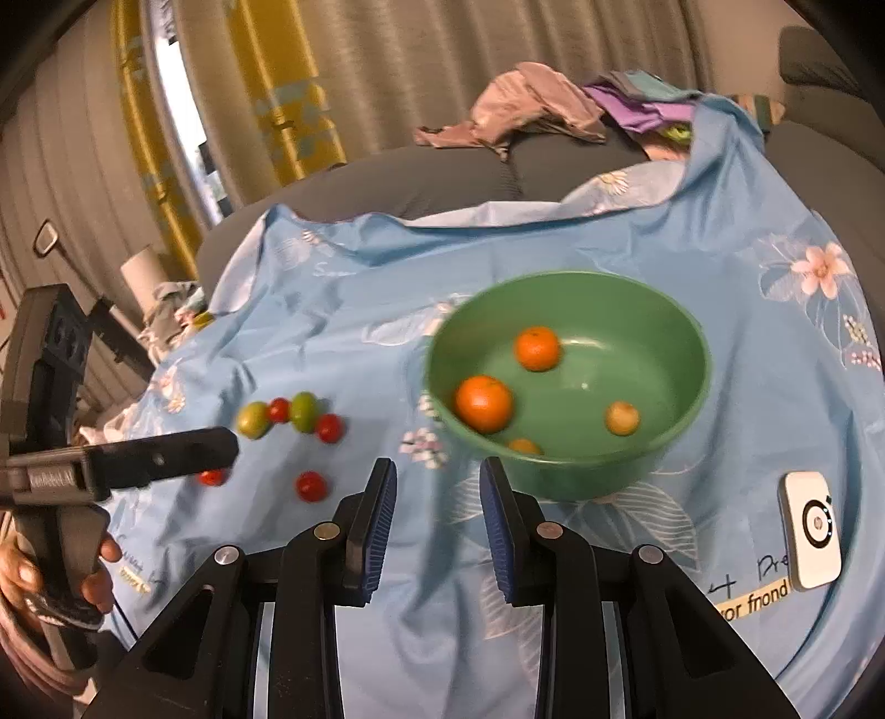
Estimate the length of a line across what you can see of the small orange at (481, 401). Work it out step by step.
Physical span ≈ 4.8 cm
Endpoints: (459, 386), (509, 420)
Span in pixels = √((509 - 459)² + (420 - 386)²) = 60 px
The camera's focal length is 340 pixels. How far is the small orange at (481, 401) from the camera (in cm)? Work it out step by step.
Depth = focal length × physical span / span in pixels = 340 × 4.8 / 60 = 27.2 cm
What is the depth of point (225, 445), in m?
0.125
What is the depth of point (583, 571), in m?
0.062
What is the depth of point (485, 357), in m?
0.313
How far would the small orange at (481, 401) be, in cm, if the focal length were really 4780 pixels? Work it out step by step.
Depth = focal length × physical span / span in pixels = 4780 × 4.8 / 60 = 382.4 cm
